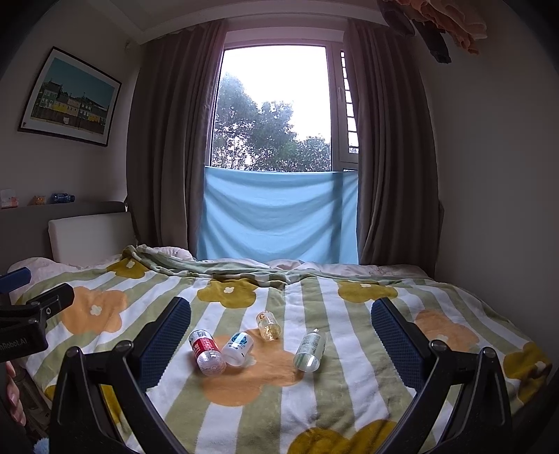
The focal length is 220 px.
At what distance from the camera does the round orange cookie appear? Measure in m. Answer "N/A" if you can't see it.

N/A

Give a pixel on a flowered blanket, and its distance along the optical axis in m. Answer "N/A" if you can't see it.

(314, 402), 0.324m

Along the viewing direction, how far away is the blue cloth? Measure in m. Answer "N/A" if you can't see it.

Close to 1.399m.

